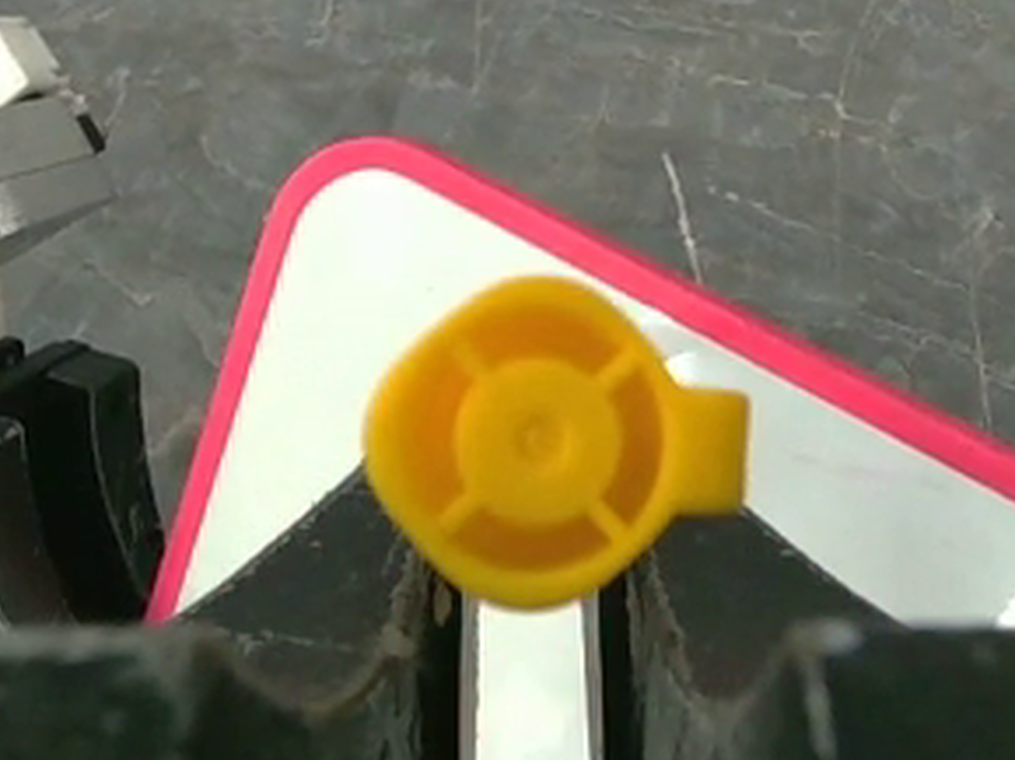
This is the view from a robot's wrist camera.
(1) From the camera, how far is the chunky yellow-orange plastic marker? Answer in a sentence.
Solution: Looking through the camera, the chunky yellow-orange plastic marker is about 8.8 cm away.
(2) is the chunky yellow-orange plastic marker over 4 cm wide
Solution: no
